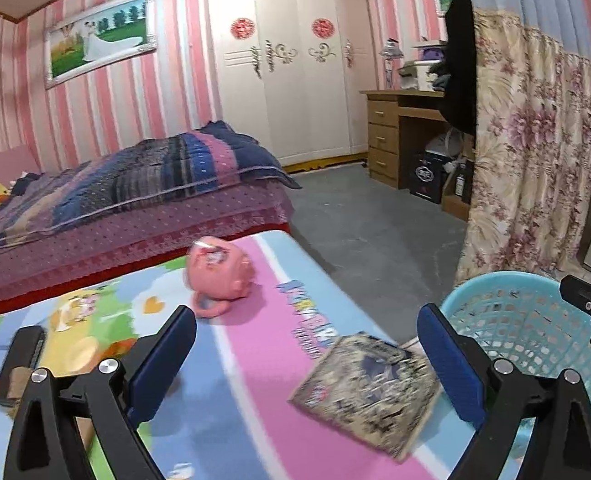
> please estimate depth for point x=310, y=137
2.501m
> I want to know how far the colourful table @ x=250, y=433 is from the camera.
0.202m
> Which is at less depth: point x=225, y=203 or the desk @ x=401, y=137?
point x=225, y=203
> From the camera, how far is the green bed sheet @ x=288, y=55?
not in frame
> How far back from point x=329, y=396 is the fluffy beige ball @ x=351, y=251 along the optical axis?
not found
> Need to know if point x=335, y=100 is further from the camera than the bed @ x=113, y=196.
yes
